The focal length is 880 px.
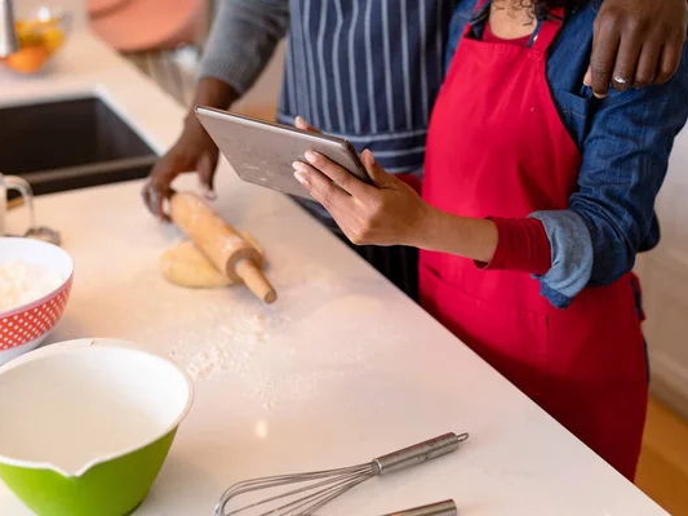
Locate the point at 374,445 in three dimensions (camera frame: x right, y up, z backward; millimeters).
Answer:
(31, -186, -876)

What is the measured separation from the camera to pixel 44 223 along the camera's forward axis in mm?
1352

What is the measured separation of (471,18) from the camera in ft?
3.85

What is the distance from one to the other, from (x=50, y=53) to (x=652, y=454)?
166 cm

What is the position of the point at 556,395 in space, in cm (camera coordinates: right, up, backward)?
(28, -18, -114)

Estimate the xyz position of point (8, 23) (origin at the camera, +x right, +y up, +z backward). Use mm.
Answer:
(-564, 394, -1497)

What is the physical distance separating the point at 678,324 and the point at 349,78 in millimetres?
1141

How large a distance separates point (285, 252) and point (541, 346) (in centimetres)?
39

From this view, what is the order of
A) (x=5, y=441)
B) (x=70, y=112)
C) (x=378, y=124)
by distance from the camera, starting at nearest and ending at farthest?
(x=5, y=441) < (x=378, y=124) < (x=70, y=112)

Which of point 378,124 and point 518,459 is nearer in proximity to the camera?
point 518,459

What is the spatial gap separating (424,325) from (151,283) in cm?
38

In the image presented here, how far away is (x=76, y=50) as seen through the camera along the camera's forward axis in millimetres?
2195

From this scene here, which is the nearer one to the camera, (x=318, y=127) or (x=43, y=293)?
(x=43, y=293)

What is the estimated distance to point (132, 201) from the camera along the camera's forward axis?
142 centimetres

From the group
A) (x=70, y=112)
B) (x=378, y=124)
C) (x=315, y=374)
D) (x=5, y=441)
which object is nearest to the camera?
(x=5, y=441)

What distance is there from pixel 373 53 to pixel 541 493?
2.38 feet

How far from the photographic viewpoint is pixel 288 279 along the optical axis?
3.94ft

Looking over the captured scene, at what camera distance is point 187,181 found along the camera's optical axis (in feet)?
4.84

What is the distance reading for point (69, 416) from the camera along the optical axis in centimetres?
87

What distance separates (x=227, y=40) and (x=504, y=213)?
648mm

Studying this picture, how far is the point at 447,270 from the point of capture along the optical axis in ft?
3.91

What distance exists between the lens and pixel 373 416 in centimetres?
92

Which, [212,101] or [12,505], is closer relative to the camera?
[12,505]
